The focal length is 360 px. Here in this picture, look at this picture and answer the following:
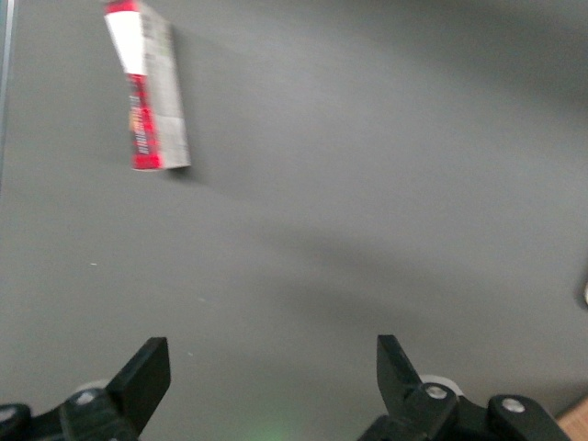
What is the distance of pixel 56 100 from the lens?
1.876 ft

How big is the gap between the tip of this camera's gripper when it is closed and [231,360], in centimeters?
53.5

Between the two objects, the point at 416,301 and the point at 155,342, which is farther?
the point at 416,301

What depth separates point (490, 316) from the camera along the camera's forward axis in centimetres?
58.5

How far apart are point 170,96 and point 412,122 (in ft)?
1.19

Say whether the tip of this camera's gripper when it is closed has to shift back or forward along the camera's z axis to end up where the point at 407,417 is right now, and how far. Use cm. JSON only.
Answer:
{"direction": "back", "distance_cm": 7.3}

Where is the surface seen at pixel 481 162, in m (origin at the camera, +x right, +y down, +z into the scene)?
(0.278, -0.095, 0.532)

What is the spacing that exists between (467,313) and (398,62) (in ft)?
1.35

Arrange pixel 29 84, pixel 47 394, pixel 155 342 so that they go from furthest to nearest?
pixel 47 394 > pixel 29 84 > pixel 155 342

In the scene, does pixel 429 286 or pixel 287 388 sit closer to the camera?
pixel 429 286

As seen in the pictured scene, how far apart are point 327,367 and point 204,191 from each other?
376mm

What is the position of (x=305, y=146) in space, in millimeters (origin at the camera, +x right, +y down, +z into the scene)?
(14, -122, 551)

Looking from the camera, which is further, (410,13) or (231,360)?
(231,360)

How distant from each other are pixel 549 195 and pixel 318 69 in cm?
39.6

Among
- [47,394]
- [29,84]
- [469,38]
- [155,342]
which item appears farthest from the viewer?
[47,394]

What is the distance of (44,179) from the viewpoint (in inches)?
23.79

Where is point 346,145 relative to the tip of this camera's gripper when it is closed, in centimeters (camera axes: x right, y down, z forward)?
(8.9, -17.4, 38.2)

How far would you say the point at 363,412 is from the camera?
648mm

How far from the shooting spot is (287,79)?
532mm

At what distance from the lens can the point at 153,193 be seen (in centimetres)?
59.1

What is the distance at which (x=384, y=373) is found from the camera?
5.41 inches

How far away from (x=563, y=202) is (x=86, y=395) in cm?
63.9

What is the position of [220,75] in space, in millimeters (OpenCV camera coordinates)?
(-115, -227, 540)

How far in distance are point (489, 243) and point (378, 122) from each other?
258mm

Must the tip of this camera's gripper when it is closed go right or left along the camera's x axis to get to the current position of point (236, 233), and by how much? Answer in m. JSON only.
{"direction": "left", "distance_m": 0.088}

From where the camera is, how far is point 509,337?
590 mm

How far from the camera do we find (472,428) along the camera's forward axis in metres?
0.10
